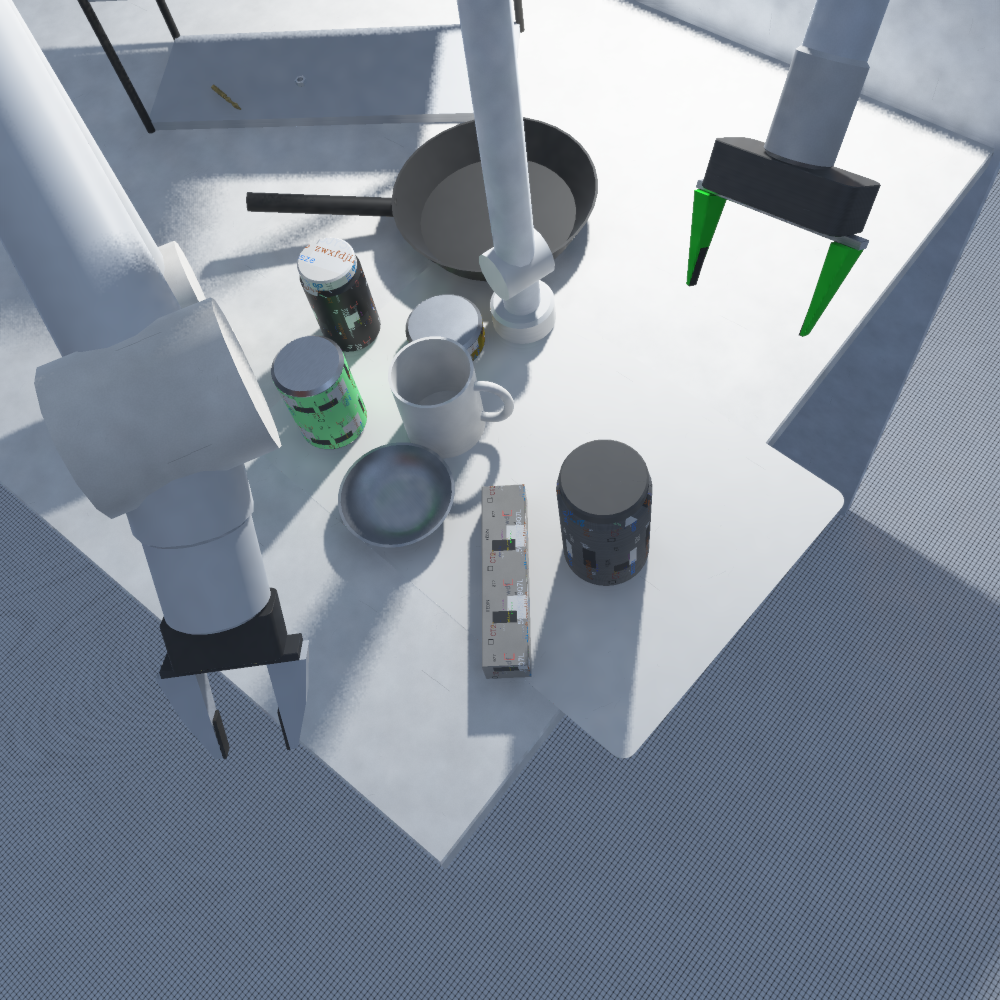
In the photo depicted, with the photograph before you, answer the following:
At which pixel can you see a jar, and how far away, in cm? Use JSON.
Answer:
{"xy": [339, 293], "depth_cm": 103.7}

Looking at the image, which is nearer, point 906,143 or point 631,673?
point 631,673

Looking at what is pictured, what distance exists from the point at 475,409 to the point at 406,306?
20.6 centimetres

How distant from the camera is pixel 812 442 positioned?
1.871 metres

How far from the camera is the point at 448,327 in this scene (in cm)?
108.6

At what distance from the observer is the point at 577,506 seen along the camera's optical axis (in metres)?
0.844

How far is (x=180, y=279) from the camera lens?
1002mm

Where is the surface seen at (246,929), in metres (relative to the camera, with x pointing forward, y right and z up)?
(1.762, -0.445, -0.754)

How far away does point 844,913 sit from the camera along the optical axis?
5.483 ft

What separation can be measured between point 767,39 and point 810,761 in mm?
1191

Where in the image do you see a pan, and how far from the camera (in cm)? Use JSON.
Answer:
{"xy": [457, 200], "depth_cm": 121.2}

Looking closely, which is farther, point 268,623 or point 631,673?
point 631,673

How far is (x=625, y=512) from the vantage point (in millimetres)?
839

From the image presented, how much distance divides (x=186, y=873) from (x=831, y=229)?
65.08 inches

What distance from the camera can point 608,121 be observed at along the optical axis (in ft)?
4.104

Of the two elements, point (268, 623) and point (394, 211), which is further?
point (394, 211)

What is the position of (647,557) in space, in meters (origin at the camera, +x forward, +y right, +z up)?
(0.967, 0.142, -0.055)

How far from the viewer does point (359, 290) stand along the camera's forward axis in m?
1.055

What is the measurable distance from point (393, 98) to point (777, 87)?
484 mm
